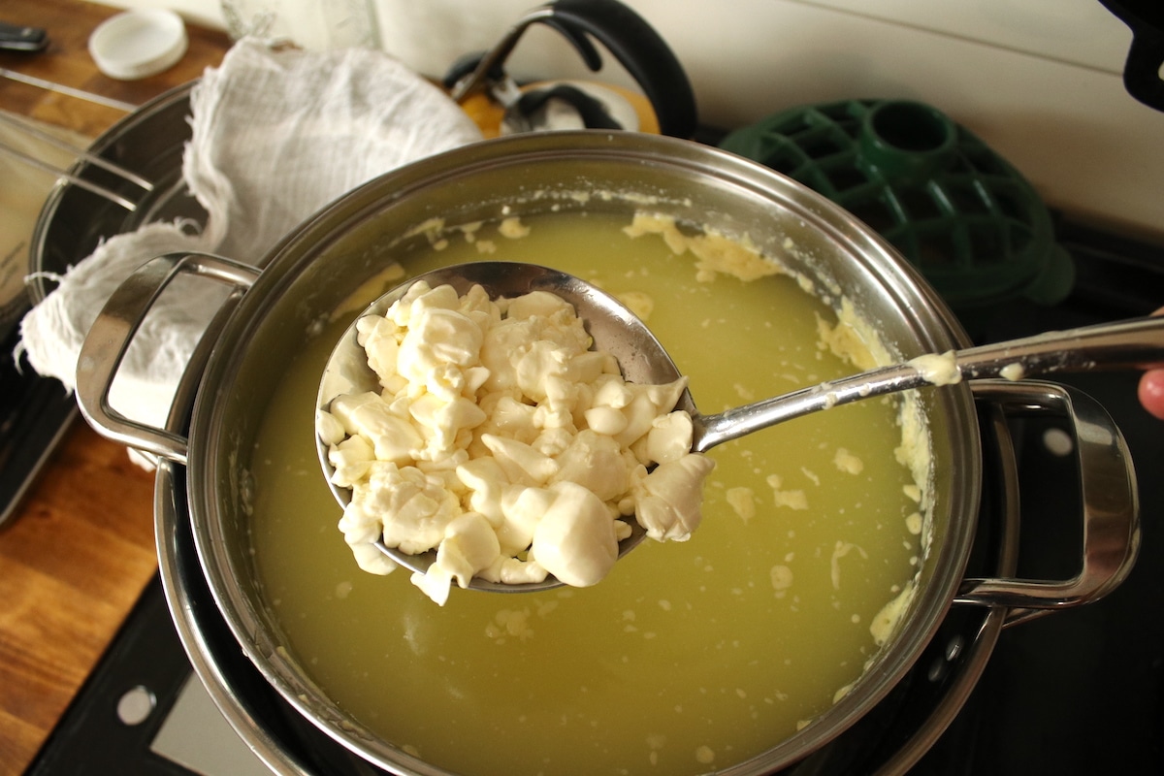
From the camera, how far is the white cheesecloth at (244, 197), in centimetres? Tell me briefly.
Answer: Along the camera's viewing axis, the white cheesecloth at (244, 197) is 47.0 centimetres out.
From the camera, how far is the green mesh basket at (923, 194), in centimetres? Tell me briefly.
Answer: Along the camera's viewing axis, the green mesh basket at (923, 194) is 44.4 centimetres out.
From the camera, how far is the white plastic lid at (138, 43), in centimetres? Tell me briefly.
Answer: Along the camera's viewing axis, the white plastic lid at (138, 43) is 57.5 centimetres out.
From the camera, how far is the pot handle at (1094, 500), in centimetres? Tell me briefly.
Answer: Along the camera's viewing axis, the pot handle at (1094, 500) is 31.3 centimetres out.
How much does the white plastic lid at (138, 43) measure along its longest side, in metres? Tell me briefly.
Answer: Judging from the image, the white plastic lid at (138, 43) is about 0.056 metres long.
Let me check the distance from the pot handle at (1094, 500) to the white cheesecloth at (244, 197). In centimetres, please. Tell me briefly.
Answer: The distance from the pot handle at (1094, 500) to the white cheesecloth at (244, 197) is 37.8 centimetres.
